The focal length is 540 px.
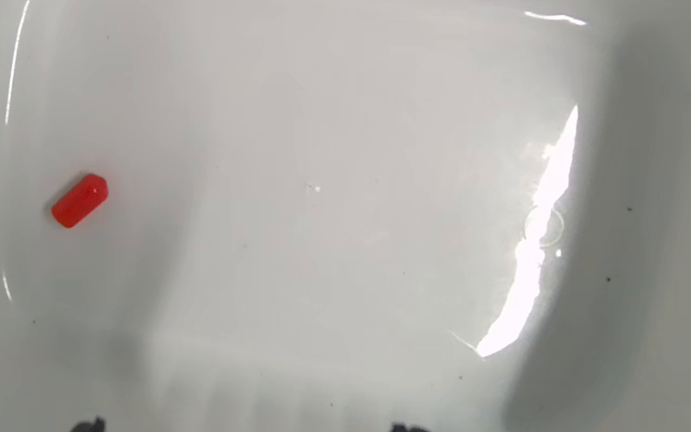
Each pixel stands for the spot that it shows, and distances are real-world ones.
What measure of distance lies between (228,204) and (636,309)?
140 millimetres

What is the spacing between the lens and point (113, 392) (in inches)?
7.42

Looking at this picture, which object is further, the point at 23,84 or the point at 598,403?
the point at 598,403

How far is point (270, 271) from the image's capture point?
18.6 centimetres

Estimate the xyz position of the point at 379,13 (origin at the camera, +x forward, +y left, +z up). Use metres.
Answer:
(0.173, -0.010, 0.062)

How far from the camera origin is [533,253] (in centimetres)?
19.7

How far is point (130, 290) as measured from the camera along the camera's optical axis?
7.17 inches

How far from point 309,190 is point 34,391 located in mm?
120

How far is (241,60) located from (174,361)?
10.1cm

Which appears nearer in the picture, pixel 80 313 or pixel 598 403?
pixel 80 313

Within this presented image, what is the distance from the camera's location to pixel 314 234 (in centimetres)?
18.6

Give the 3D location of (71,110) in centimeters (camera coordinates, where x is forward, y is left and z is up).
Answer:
(16.8, 9.3, 3.3)

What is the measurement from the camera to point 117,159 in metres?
0.173

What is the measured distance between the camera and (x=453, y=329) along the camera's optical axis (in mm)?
198

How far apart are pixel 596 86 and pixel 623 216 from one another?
0.137 ft

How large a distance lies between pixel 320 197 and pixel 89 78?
86 millimetres

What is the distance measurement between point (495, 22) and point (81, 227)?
0.498ft

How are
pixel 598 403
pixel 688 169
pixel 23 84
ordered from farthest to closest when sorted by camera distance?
pixel 598 403 → pixel 688 169 → pixel 23 84

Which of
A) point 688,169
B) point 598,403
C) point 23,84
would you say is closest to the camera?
point 23,84

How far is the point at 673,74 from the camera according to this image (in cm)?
18.5

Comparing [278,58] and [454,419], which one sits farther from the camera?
[454,419]

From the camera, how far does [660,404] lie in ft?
0.617

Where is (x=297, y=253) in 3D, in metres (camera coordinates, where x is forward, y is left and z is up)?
(0.186, 0.018, -0.011)
